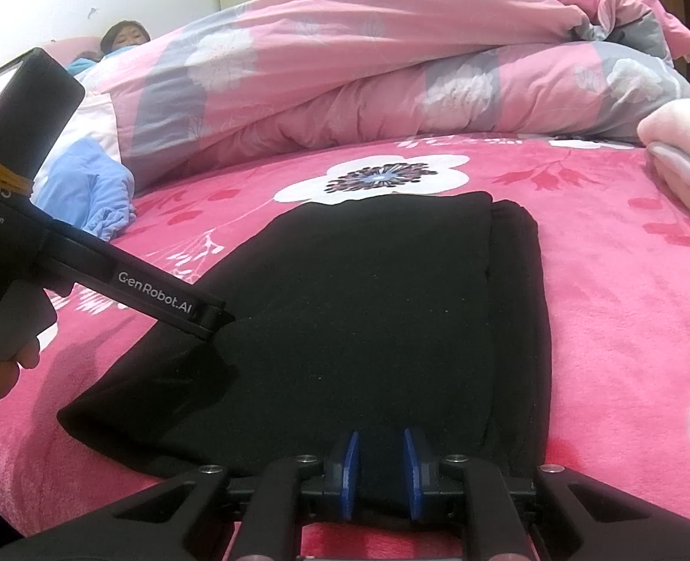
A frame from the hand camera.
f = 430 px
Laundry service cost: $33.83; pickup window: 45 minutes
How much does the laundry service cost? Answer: The laundry service costs $33.83.
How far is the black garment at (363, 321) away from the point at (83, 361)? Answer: 20.2 cm
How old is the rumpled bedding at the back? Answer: Can't tell from the photo.
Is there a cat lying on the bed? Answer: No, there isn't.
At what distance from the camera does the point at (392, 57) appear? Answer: 66.9 cm
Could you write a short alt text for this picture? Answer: Grippers work around a piece of dark folded fabric on a bed with a bright floral cover.
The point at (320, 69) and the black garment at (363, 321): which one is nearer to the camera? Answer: the black garment at (363, 321)
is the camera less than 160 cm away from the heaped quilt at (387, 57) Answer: yes
